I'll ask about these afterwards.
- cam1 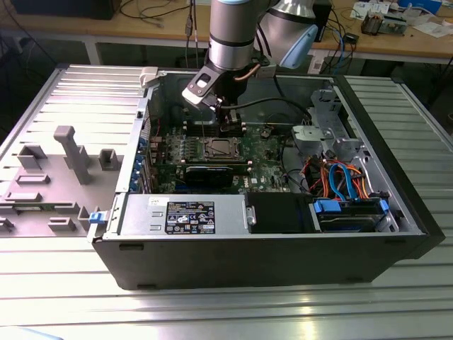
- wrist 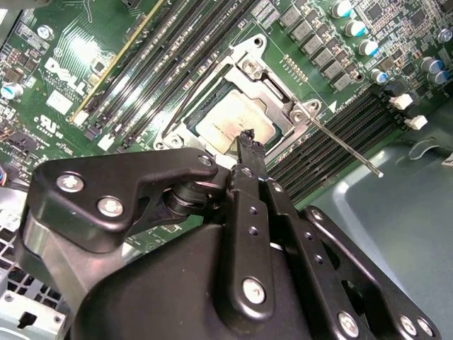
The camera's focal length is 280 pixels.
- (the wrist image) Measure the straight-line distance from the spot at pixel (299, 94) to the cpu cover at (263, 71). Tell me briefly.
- Around 3.0cm, point to point.
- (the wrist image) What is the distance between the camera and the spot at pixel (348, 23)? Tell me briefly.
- Estimated at 16.1cm.
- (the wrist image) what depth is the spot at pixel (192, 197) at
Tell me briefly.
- Around 11.2cm.
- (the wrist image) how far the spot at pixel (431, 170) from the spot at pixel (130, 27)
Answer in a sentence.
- The distance is about 20.1cm.
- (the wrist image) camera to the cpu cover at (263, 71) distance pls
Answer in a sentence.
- It's roughly 17.2cm from the lens.
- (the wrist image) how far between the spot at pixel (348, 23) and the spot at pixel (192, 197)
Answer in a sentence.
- It comes to 13.7cm.
